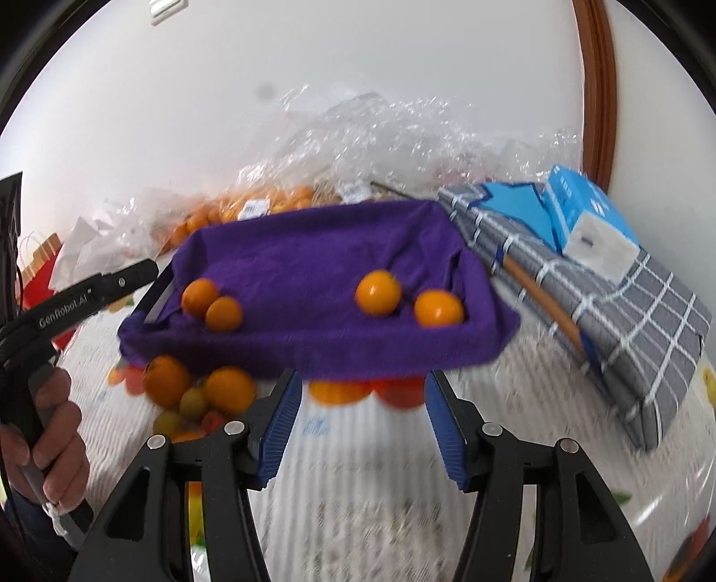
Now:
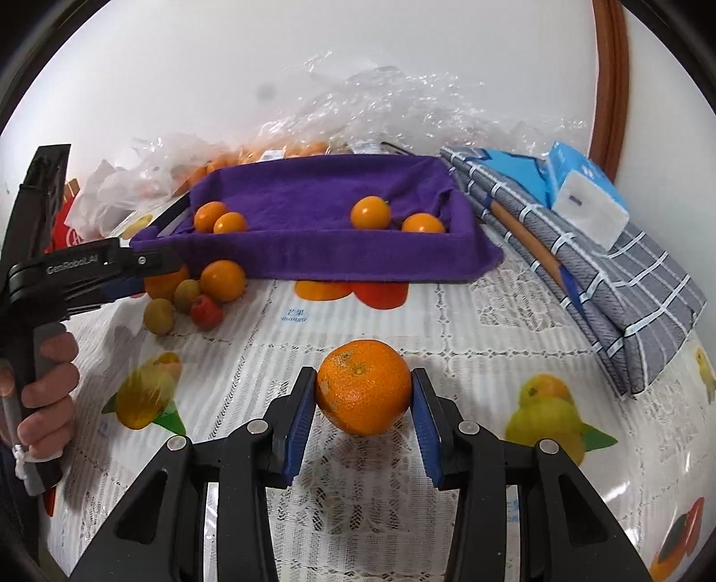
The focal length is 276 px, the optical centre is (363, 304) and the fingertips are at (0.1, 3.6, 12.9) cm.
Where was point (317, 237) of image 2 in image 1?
[329, 343]
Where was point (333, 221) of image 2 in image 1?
[336, 297]
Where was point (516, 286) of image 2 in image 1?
[536, 356]
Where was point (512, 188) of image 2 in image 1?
[525, 241]
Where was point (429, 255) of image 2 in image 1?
[450, 347]
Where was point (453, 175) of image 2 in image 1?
[455, 221]
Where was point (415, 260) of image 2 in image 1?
[436, 354]
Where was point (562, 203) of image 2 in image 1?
[573, 246]
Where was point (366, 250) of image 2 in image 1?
[384, 351]
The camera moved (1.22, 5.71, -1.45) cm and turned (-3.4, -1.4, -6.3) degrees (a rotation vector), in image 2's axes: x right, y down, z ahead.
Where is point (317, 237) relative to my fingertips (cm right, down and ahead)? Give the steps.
Match in image 1: (329, 343)
Lens distortion: small
With the camera's turn undone = (329, 343) rotated by (3.4, 1.4, 6.3) degrees = (333, 323)
Parallax in y = 323 − 237 = 86 px
Pixels from centre = 323 − 304 = 19 px
Depth = (focal length × move down − pixels from centre × move ahead) / parallax = (276 × 5.71 − 19 × (-1.45)) / 86 = (1575.96 − (-27.55)) / 86 = 1603.51 / 86 = 18.6 cm
Right of the camera ≈ -3.2 cm
Down from the camera ≈ -4.7 cm
Offset = (right, down, depth) − fingertips = (-3.2, -4.7, 18.6) − (0.1, 3.6, 12.9) = (-3.3, -8.3, 5.7) cm
Between the fingers? no
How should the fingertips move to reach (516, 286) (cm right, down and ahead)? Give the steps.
Match in image 1: (536, 356)
Lens distortion: too large to triangulate
Depth ≈ 19.1 cm
Right of the camera ≈ 12.0 cm
Down from the camera ≈ -1.4 cm
Offset = (right, down, depth) − fingertips = (12.0, -1.4, 19.1) − (0.1, 3.6, 12.9) = (11.9, -5.0, 6.2) cm
Between the fingers? no
